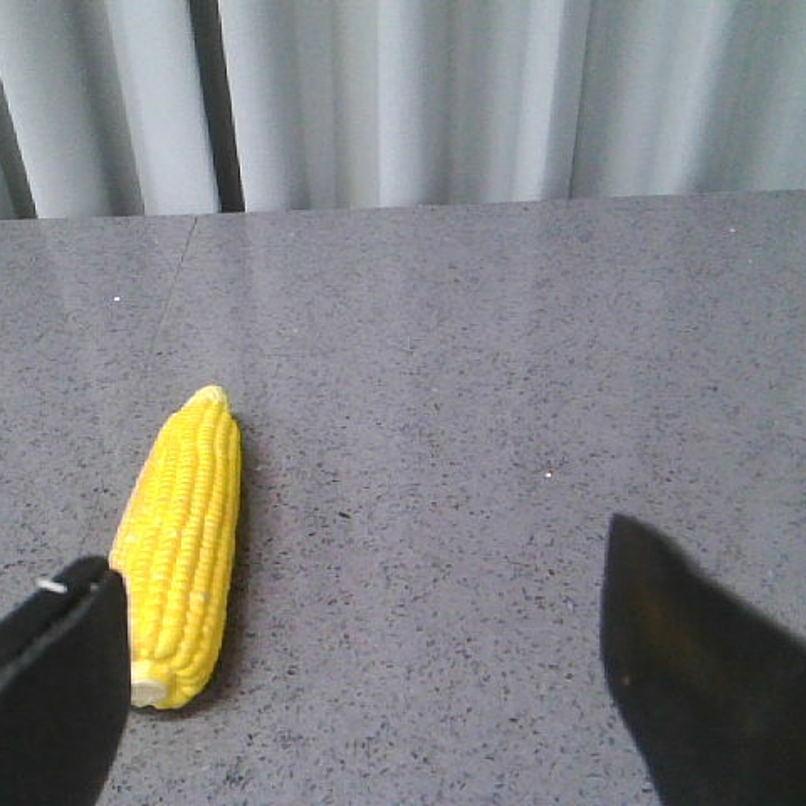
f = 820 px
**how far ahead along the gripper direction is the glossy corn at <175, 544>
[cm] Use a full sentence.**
The forward distance from the fingertips along the gripper's axis to the glossy corn at <175, 544> is 18.7 cm.

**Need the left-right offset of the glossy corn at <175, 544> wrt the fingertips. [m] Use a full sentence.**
The side offset from the fingertips to the glossy corn at <175, 544> works out to 0.075 m left.

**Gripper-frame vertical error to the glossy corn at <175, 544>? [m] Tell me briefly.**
Go 0.104 m down.

